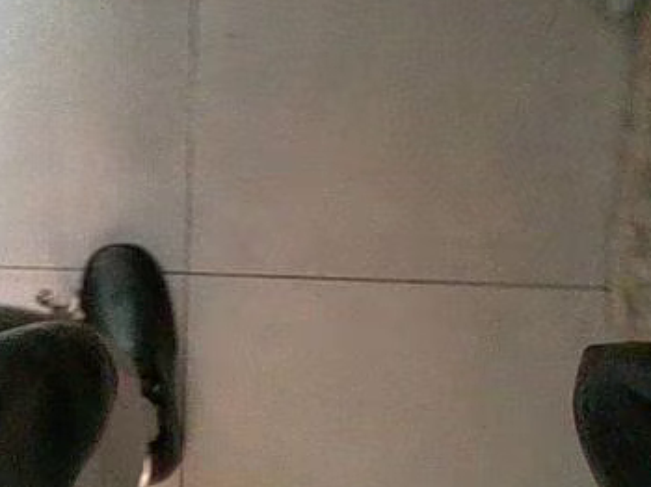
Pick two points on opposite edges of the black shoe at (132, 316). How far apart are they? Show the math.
Physical size ~ 17.7 cm
Opposite edges: (105, 247), (183, 444)
Apparent size = sqrt((183 - 105)**2 + (444 - 247)**2) = 212 px
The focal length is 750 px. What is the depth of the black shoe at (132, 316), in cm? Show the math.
Depth = focal length * physical size / apparent size = 750 * 17.7 / 212 = 62.6 cm
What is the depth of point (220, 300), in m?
0.619
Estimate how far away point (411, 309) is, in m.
0.629
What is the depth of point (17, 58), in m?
0.591
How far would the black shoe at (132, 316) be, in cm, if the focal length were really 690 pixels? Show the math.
Depth = focal length * physical size / apparent size = 690 * 17.7 / 212 = 57.6 cm
